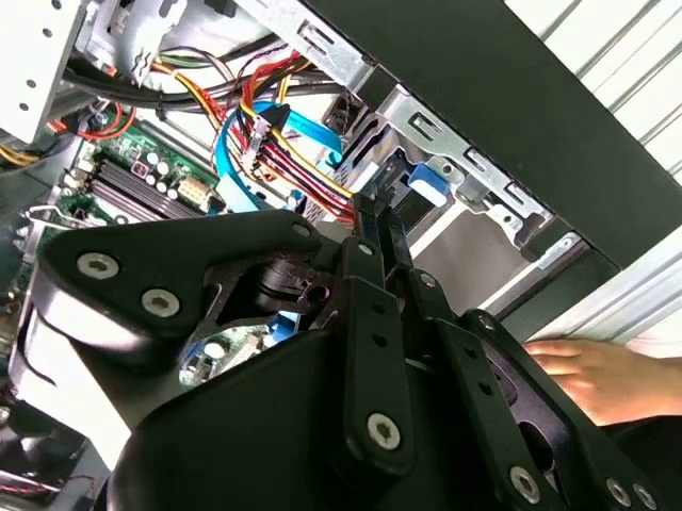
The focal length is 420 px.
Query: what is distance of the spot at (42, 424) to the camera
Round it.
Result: 13 in.
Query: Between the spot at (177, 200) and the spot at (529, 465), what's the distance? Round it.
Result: 12 in.
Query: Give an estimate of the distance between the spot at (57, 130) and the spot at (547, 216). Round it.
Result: 11 in.
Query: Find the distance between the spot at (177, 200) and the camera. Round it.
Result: 13 in.
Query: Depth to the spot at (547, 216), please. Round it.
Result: 7 in.
